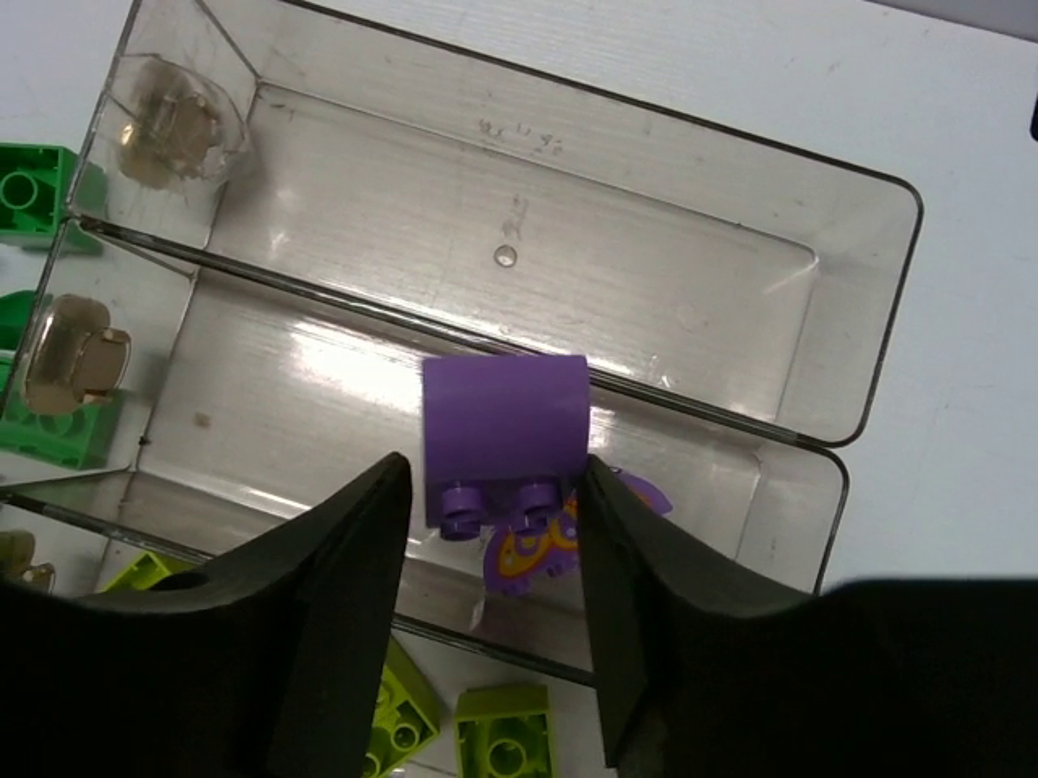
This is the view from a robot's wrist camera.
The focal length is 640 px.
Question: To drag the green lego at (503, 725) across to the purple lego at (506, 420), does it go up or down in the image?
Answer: Up.

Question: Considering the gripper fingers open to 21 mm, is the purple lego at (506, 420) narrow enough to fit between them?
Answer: No.

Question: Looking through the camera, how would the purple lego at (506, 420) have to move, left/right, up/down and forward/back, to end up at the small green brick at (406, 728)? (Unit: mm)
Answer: Left: 35 mm, down: 106 mm, forward: 77 mm.

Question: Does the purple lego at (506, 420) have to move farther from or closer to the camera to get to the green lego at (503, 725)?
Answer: Farther.

